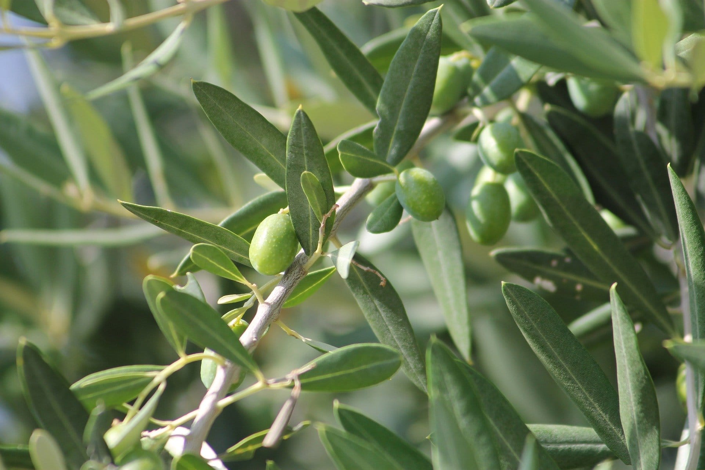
Length of the olive leaf seen at (568, 364) (longest side)? Answer in inches. Return JSON. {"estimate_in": 2.2}
Do you know how wide the olive with speckled skin seen at (273, 244) is? Answer in inches. Return JSON. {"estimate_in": 0.6}
How much jaw opening does the narrow green leaf seen at (589, 235) require? Answer in inches. Return JSON. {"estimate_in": 0.5}
What's the minimum gripper opening that fits around the olive leaf seen at (568, 364)? Answer in inches. Return JSON. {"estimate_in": 0.4}
What's the end-to-end length of the green olive seen at (213, 366)? Answer in inches. Return JSON. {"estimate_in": 0.8}
Which is at a greater distance from the camera, the narrow green leaf seen at (589, 235) or the olive with speckled skin seen at (273, 244)? Return JSON. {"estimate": "narrow green leaf"}
Tell me the width of the green olive seen at (213, 366) in the real world. Answer in inches. Return JSON. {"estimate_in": 0.5}
